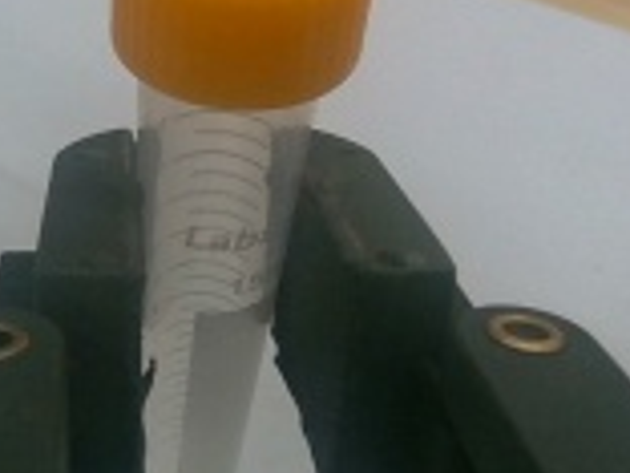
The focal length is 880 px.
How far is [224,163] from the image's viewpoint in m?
0.071

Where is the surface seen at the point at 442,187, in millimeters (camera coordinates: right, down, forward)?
(37, -15, 282)

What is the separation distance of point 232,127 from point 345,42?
1.1cm

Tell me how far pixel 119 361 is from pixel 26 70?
0.818 ft

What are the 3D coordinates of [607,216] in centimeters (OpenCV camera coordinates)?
(8.5, -0.6, 28.4)

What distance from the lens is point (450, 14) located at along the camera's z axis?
34.7cm

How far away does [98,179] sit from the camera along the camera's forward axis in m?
0.084

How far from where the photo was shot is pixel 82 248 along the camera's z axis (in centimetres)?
7.3

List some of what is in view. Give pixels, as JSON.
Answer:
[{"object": "clear test tube", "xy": [207, 313]}]

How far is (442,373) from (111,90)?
0.239 m

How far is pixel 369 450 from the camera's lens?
0.082m

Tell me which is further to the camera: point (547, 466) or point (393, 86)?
point (393, 86)

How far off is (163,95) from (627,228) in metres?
0.238

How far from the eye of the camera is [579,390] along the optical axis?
71mm

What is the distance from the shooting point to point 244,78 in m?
0.064

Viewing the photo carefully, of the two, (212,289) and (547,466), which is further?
(212,289)

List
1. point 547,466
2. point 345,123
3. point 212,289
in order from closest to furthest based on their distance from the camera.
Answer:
1. point 547,466
2. point 212,289
3. point 345,123

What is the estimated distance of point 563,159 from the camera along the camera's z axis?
0.298 meters
